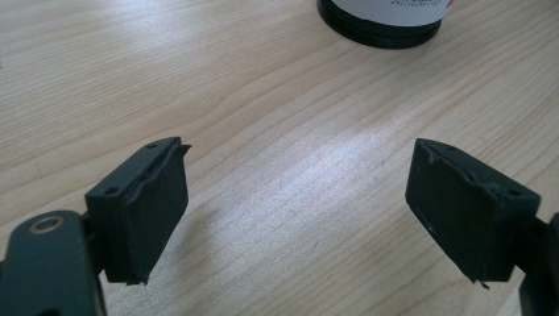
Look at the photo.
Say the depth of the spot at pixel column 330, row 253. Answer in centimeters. The camera is 11.2 cm from the spot at pixel column 330, row 253.
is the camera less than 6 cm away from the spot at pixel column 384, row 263 no
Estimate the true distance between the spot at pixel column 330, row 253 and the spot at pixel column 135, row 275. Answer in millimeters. Straight line: 70 mm.
